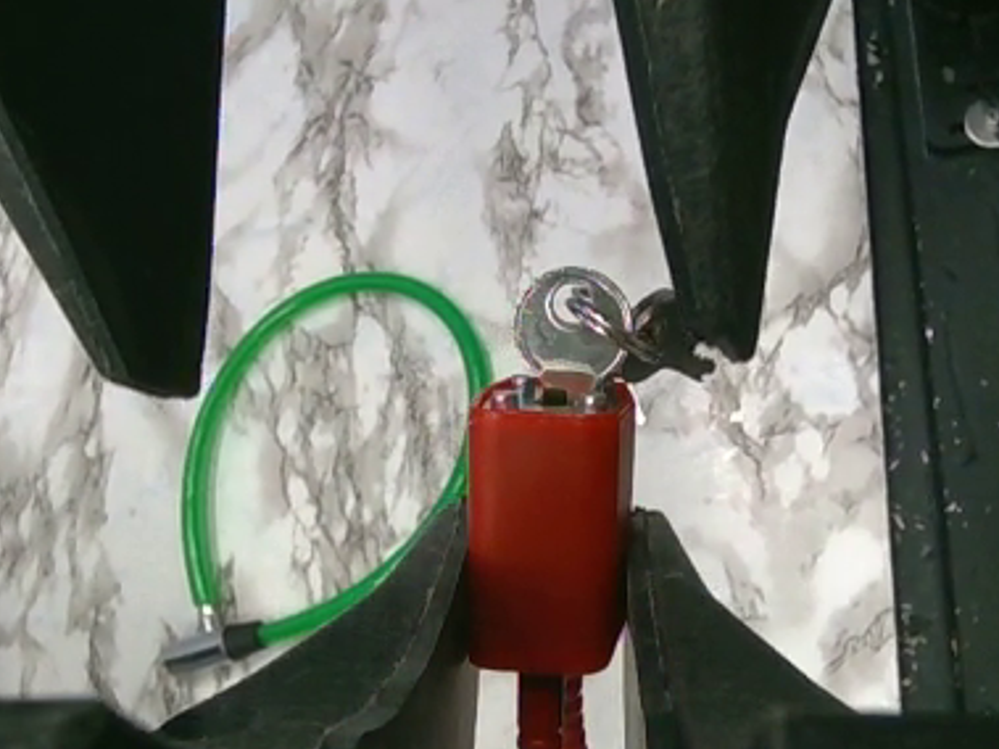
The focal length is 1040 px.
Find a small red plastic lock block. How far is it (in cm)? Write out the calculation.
Position in the image: (546, 452)
Endpoints: (547, 674), (552, 386)
Size in the image = sqrt((552 - 547)^2 + (674 - 386)^2) = 288 px
Actual size: about 3.3 cm
Depth = focal length * actual size / size in the image = 1040 * 3.3 / 288 = 11.9 cm
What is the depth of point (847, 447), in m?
0.518
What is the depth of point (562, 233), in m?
0.599
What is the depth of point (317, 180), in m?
0.665
